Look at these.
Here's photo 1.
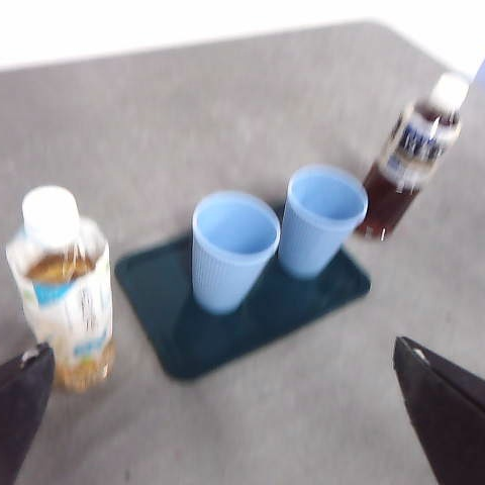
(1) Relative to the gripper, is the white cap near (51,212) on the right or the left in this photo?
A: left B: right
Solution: A
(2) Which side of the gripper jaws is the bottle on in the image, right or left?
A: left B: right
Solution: A
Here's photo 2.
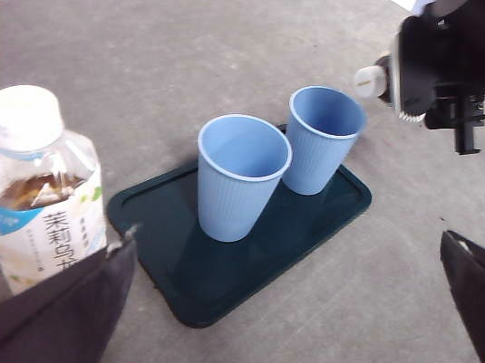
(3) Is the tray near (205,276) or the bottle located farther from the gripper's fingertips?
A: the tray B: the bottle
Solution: A
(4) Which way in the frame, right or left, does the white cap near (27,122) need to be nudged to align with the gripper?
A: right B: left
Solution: A
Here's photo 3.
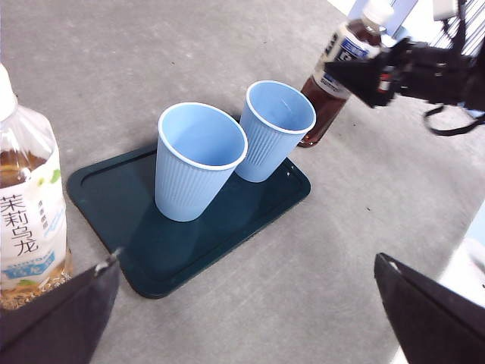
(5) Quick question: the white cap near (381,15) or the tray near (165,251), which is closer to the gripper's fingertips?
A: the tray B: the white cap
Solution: A
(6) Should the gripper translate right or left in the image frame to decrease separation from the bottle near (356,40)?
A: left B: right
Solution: B
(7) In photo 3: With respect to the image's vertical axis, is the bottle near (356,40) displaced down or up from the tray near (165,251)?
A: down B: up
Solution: B
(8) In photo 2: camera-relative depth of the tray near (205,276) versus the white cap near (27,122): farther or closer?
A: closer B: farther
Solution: B
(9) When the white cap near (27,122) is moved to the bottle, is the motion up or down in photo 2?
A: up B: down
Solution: B
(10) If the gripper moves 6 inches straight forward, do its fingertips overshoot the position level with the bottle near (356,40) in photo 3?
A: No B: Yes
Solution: A
